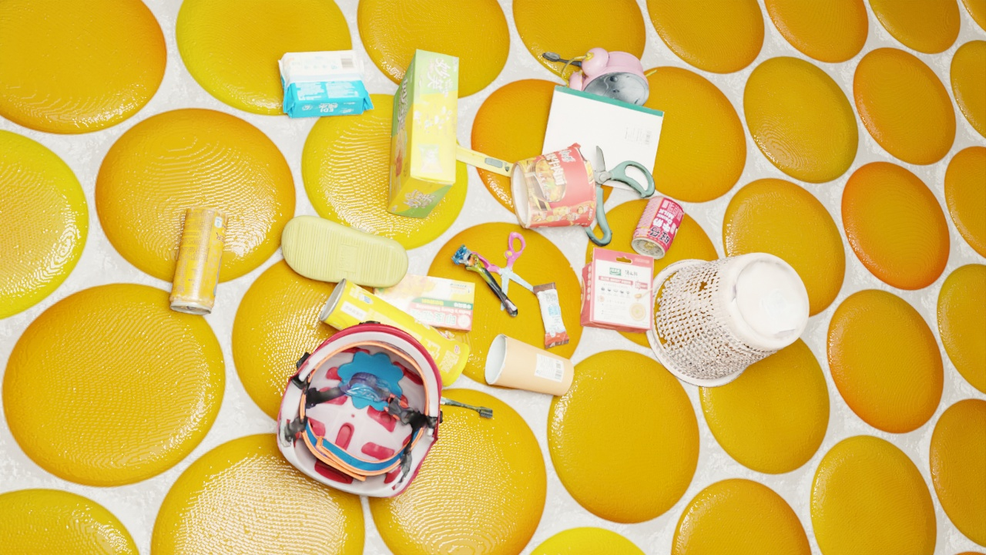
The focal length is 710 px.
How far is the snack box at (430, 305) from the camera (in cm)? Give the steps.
Edge pixels: (373, 293), (473, 307)
Physical span across the view ≈ 15.6 cm
Span in the image = sqrt((473 - 373)^2 + (307 - 293)^2) = 101 px
Distance from the camera = focal length * physical span / span in the image = 710 * 15.6 / 101 = 109.7 cm
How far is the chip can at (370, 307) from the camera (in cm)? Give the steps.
Edge pixels: (329, 297), (463, 368)
Physical span across the view ≈ 22.0 cm
Span in the image = sqrt((463 - 329)^2 + (368 - 297)^2) = 152 px
Distance from the camera = focal length * physical span / span in the image = 710 * 22.0 / 152 = 102.8 cm
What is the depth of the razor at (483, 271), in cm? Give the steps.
Edge pixels: (455, 251), (518, 311)
Physical span across the view ≈ 13.7 cm
Span in the image = sqrt((518 - 455)^2 + (311 - 251)^2) = 87 px
Distance from the camera = focal length * physical span / span in the image = 710 * 13.7 / 87 = 111.8 cm
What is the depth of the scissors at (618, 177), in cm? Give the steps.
Edge pixels: (601, 148), (589, 238)
Physical span across the view ≈ 15.6 cm
Span in the image = sqrt((601 - 589)^2 + (238 - 148)^2) = 91 px
Distance from the camera = focal length * physical span / span in the image = 710 * 15.6 / 91 = 121.7 cm
